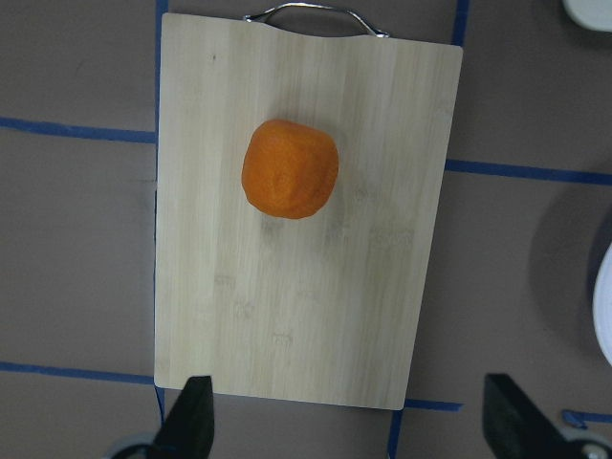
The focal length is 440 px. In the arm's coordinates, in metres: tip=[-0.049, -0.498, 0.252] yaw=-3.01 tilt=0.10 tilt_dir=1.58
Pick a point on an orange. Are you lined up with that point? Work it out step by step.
Orange: pixel (290, 167)
Where the gripper would land: (327, 237)
Offset right in the image ≈ -0.027 m
Offset up in the image ≈ 0.068 m
Image right, in the arm's axes = (cos(yaw), sin(yaw)) = (cos(-3.01), sin(-3.01)) = (-0.991, -0.131)
Image up, in the arm's axes = (-sin(yaw), cos(yaw)) = (0.131, -0.991)
Move = offset right × image right + offset up × image up = -0.027 × (-0.991, -0.131) + 0.068 × (0.131, -0.991) = (0.036, -0.064) m
Target = tip + move = (-0.049, -0.498) + (0.036, -0.064) = (-0.013, -0.562) m
Distance to move = √(0.036² + (-0.064)²) = 0.073 m
Lined up (within 0.02 m)? 0.073 ≥ 0.02, so no
